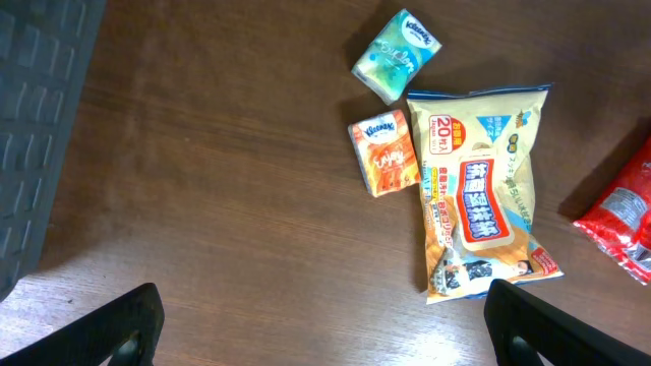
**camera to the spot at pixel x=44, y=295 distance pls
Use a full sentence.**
Measured from the camera, the spot at pixel x=44, y=295 is 31.8 cm away.

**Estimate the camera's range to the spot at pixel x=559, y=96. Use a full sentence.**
The depth of the spot at pixel x=559, y=96 is 36.4 cm.

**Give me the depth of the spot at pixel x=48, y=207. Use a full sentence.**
In camera coordinates, the spot at pixel x=48, y=207 has a depth of 30.6 cm.

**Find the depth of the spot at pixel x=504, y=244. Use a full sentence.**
The spot at pixel x=504, y=244 appears at a camera distance of 32.0 cm.

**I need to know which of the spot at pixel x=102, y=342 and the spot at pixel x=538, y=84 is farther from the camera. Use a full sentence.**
Out of the spot at pixel x=102, y=342 and the spot at pixel x=538, y=84, the one further from the camera is the spot at pixel x=538, y=84.

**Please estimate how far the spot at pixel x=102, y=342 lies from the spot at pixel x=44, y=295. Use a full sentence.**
The actual distance between the spot at pixel x=102, y=342 and the spot at pixel x=44, y=295 is close to 34.4 cm.

